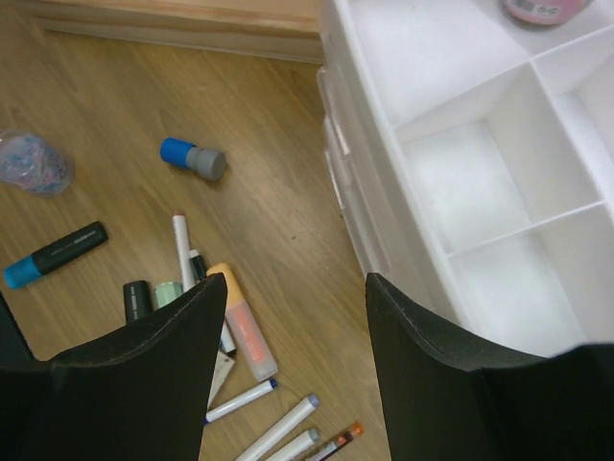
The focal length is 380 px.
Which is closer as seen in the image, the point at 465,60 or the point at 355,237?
the point at 465,60

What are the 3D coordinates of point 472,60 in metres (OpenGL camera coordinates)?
(0.086, 0.091, -0.198)

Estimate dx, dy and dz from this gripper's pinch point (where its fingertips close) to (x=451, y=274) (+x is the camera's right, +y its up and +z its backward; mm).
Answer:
(64, 3, -5)

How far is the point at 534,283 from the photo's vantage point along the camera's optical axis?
0.172m

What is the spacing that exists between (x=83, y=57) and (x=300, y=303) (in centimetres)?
39.7

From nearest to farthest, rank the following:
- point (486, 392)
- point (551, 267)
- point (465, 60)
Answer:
1. point (486, 392)
2. point (551, 267)
3. point (465, 60)

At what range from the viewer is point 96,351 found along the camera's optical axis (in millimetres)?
77

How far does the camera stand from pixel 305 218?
0.396m

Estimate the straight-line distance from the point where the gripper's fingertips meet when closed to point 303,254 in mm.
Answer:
238

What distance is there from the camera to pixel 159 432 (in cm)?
8.5

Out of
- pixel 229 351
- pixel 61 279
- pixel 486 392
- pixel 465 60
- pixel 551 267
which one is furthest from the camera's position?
pixel 61 279

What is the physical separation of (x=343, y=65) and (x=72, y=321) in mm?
366

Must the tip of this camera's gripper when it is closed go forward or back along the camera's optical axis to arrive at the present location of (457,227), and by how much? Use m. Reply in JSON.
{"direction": "forward", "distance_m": 0.030}

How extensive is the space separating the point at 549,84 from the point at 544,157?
0.043 metres

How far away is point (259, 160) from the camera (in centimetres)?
41.3

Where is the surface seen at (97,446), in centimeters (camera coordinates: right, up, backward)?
(-3.7, -3.7, -6.4)

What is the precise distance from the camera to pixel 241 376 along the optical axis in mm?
363

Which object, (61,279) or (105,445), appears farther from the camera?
(61,279)

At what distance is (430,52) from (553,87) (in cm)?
6.3

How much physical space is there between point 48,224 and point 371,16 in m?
0.394

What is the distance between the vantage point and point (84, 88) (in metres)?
0.444

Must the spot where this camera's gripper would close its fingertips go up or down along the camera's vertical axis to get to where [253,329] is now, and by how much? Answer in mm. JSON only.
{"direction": "down", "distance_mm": 73}

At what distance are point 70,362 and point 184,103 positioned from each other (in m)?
0.416

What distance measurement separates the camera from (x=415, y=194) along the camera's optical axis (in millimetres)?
163

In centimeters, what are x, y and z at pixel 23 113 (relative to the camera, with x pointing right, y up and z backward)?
(-33.9, 14.0, -44.0)

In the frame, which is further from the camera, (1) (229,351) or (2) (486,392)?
(1) (229,351)

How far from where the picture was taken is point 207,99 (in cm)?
43.3
